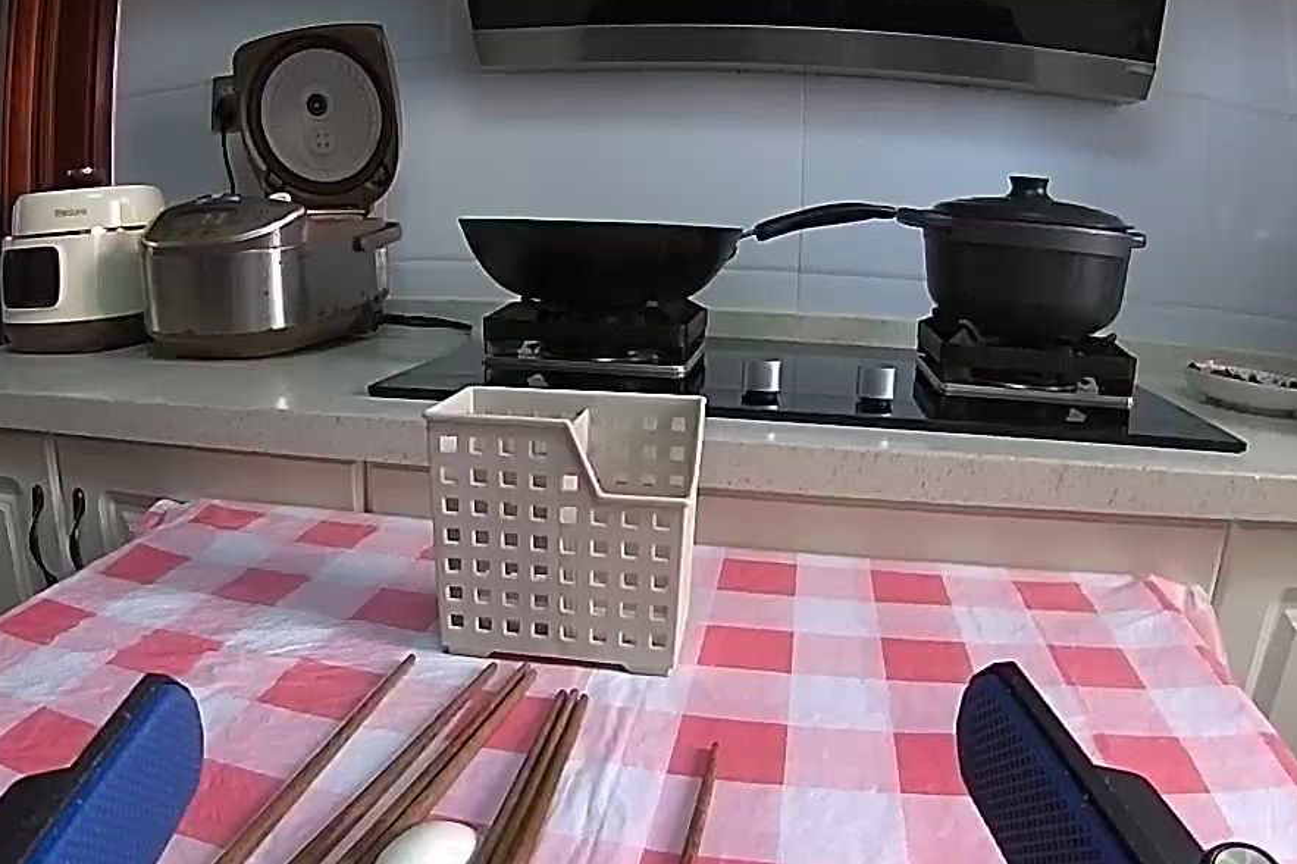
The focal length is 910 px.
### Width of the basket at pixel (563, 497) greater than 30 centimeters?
nope

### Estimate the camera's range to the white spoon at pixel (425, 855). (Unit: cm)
32.9 centimeters

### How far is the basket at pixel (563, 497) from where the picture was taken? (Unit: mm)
494 millimeters

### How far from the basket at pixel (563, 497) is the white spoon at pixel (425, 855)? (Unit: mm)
217 millimeters

